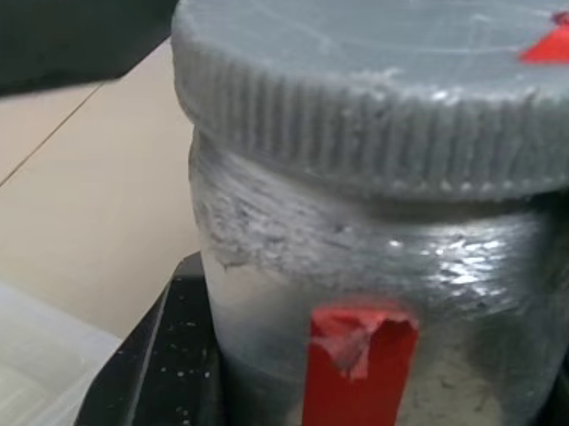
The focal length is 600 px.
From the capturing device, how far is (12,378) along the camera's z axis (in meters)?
0.259

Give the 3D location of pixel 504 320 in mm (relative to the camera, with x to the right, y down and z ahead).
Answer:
(21, 10, 56)

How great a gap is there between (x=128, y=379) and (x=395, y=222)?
0.034 m

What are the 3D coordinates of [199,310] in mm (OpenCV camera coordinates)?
(-10, 12, 72)

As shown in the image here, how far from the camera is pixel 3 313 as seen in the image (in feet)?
0.928

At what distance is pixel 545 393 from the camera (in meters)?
0.064

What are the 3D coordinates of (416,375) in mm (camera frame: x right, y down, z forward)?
(13, 16, 57)

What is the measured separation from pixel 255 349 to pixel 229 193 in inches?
0.67

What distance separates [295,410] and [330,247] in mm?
20

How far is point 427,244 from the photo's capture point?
0.052m

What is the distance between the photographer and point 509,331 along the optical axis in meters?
0.056

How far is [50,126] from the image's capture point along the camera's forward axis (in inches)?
19.00

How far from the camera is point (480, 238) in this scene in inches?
2.06

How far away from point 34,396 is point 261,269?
232 millimetres

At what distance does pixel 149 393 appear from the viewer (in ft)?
0.203

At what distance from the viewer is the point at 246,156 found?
54 millimetres
